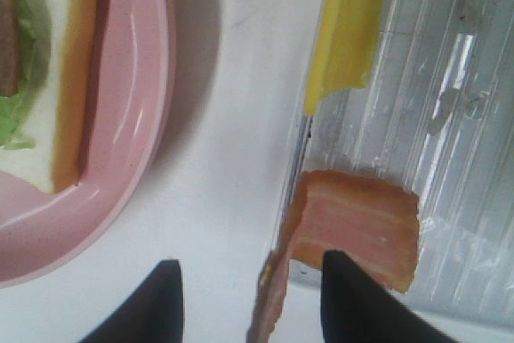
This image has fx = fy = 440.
Counting pixel columns from the left edge, does the bacon strip seen at <357, 215> come before the middle column?
=> no
If this photo were flipped vertically, which side would the bacon strip seen at <357, 215> be on, right or left?
=> right
